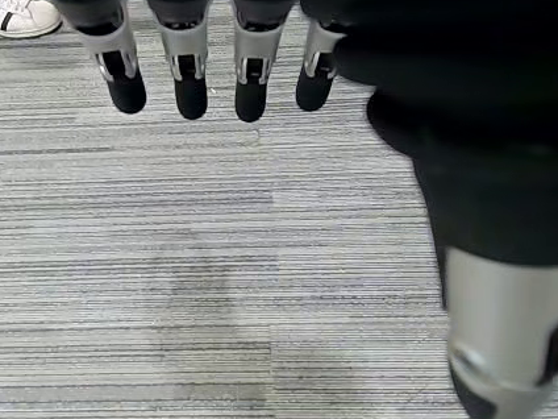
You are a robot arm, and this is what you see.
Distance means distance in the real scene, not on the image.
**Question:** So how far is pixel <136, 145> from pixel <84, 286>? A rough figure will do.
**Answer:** 27 centimeters

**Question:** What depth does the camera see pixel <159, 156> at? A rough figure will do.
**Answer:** 72 centimeters

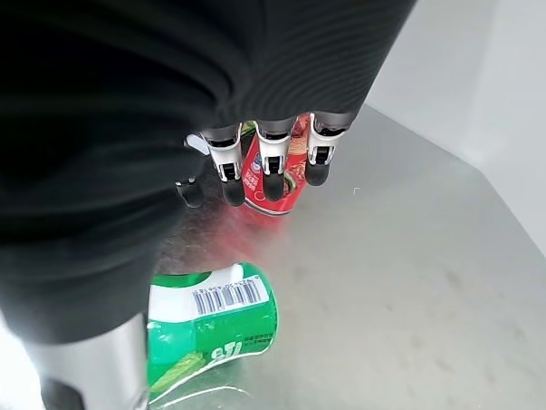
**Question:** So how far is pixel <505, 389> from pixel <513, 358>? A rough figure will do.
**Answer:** 7 centimeters

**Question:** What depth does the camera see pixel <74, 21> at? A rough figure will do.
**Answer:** 4 centimeters

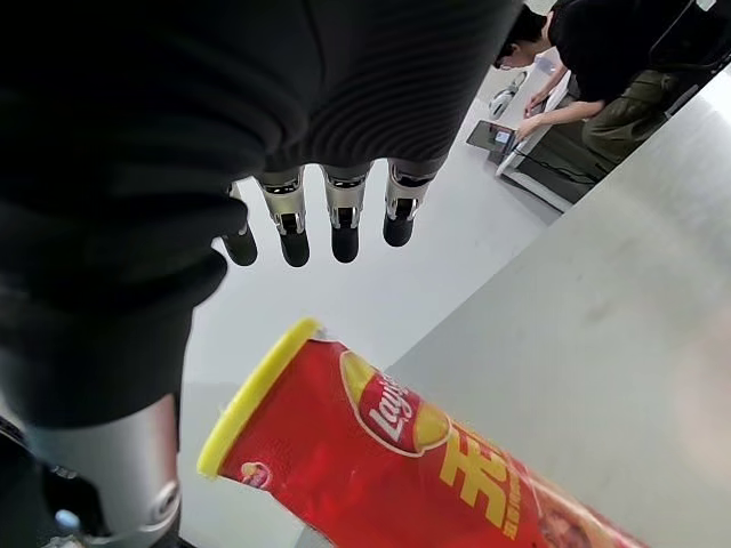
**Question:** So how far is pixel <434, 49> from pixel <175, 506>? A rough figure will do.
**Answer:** 11 centimeters

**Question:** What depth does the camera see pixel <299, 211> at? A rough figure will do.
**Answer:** 17 centimeters

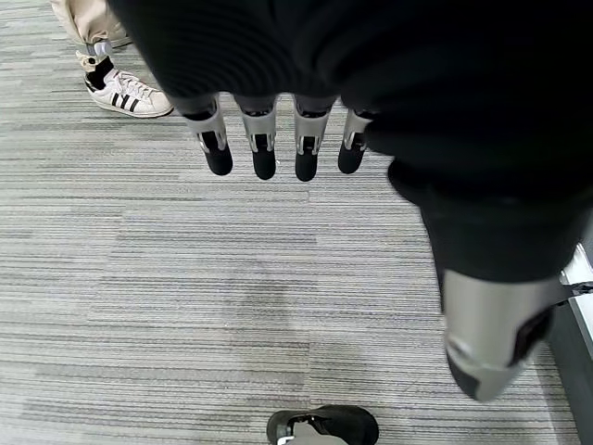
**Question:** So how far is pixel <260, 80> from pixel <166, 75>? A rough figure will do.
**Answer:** 2 centimeters

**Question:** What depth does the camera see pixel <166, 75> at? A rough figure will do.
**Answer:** 7 centimeters

